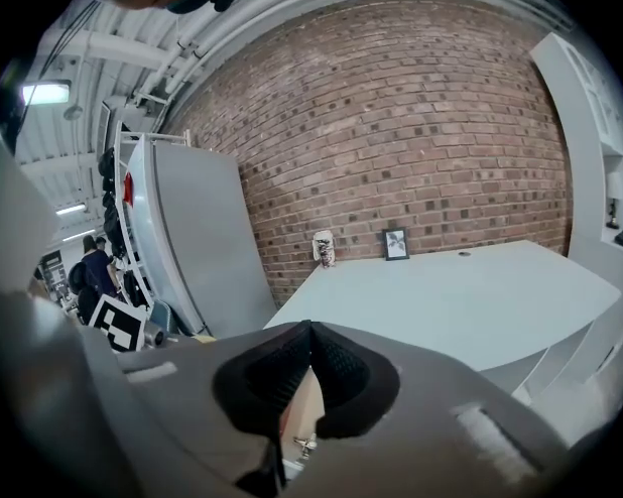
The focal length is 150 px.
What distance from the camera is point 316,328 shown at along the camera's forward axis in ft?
0.314

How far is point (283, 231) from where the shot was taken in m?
0.899

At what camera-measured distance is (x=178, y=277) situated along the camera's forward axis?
474 mm

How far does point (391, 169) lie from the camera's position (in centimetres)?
60.1

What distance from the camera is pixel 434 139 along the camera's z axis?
1.585ft

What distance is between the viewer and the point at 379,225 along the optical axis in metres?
0.697

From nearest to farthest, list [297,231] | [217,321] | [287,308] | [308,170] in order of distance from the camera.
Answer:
1. [287,308]
2. [217,321]
3. [308,170]
4. [297,231]

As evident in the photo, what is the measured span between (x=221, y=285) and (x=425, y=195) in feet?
3.402

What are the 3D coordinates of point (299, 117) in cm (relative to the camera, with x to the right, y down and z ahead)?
(-6.1, -69.2, 65.9)

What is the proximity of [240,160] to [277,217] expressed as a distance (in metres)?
0.462

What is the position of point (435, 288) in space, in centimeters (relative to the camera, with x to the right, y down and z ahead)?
(38.2, 12.2, 38.5)

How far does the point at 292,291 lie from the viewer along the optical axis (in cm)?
101.8

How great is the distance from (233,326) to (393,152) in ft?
3.696

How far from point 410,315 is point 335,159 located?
706 millimetres

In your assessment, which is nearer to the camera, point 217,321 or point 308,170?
point 217,321

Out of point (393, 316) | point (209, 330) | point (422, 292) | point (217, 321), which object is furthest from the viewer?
point (217, 321)

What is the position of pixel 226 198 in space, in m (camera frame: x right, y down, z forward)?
(-0.450, -0.270, 0.729)

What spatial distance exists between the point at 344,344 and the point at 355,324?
332mm

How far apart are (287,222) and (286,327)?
81.3 centimetres

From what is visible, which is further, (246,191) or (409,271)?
(246,191)

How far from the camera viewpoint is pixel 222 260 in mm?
679

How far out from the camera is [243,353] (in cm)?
6.0
